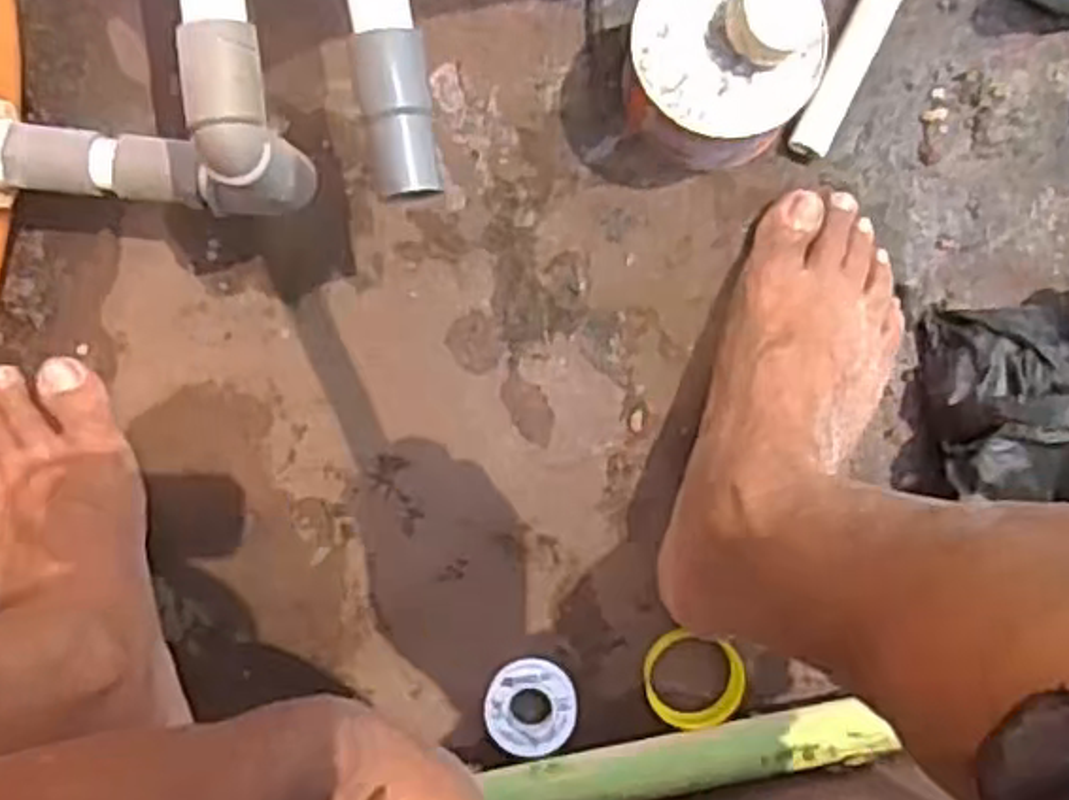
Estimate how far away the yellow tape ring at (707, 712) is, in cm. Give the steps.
Edge pixels: (641, 680), (747, 680)
Physical size: about 6.2 cm
Size in pixels = 747 - 641 = 106 px
Focal length: about 1110 px
Depth = focal length * physical size / size in pixels = 1110 * 6.2 / 106 = 64.9 cm
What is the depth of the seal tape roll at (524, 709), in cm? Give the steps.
Edge pixels: (530, 656), (530, 761)
Physical size: about 6.1 cm
Size in pixels = 761 - 656 = 105 px
Depth = focal length * physical size / size in pixels = 1110 * 6.1 / 105 = 64.5 cm
